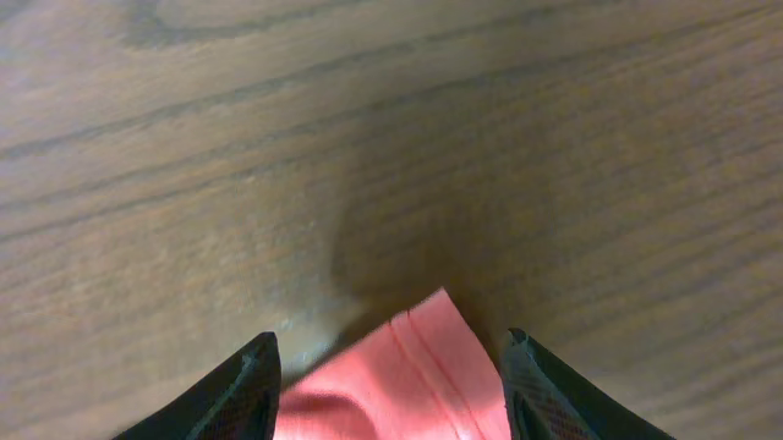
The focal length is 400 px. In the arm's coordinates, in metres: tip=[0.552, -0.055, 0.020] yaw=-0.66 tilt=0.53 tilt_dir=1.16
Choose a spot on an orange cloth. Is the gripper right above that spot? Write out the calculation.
Orange cloth: pixel (409, 386)
Spot straight below the gripper: (400, 338)
Offset right in the image ≈ 0.002 m
Offset up in the image ≈ -0.015 m
Image right, in the arm's axes = (cos(yaw), sin(yaw)) = (cos(-0.66), sin(-0.66)) = (0.790, -0.613)
Image up, in the arm's axes = (-sin(yaw), cos(yaw)) = (0.613, 0.790)
Move = offset right · image right + offset up · image up = 0.002 · (0.790, -0.613) + (-0.015) · (0.613, 0.790) = (-0.008, -0.013) m
New position = tip + move = (0.552, -0.055) + (-0.008, -0.013) = (0.544, -0.068) m
Length of the move = √((-0.008)² + (-0.013)²) = 0.015 m
Lined up (within 0.02 m)? 0.015 < 0.02, so yes
